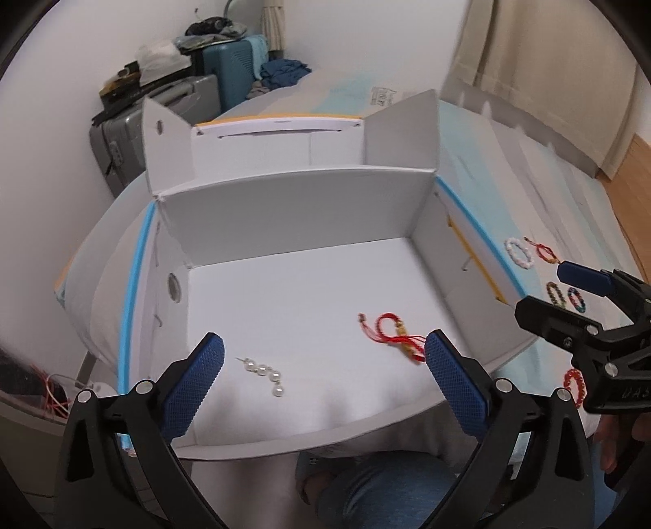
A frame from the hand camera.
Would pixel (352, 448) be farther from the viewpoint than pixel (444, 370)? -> Yep
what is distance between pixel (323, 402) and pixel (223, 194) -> 9.2 inches
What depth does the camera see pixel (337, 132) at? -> 17.5 inches
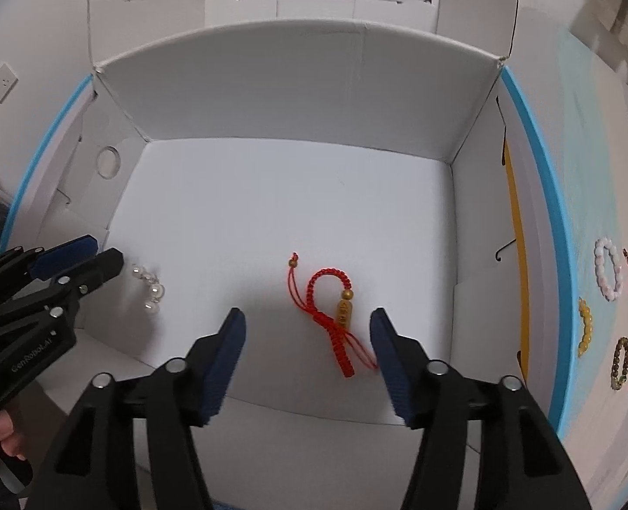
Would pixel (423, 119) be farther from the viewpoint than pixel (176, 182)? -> Nope
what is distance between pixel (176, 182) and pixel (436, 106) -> 9.2 inches
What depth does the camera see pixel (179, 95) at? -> 7.2 inches
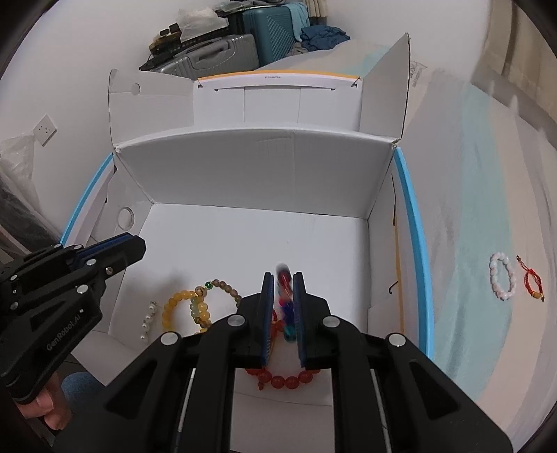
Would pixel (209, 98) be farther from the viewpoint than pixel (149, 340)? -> Yep
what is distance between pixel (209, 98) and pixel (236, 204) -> 10.6 inches
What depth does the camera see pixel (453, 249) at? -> 8.7 inches
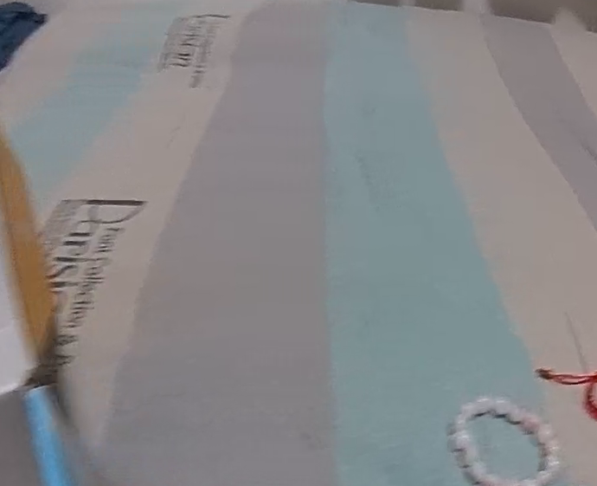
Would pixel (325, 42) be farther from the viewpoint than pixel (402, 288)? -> Yep
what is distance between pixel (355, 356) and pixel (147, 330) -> 6.0 inches
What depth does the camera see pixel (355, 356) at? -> 14.1 inches
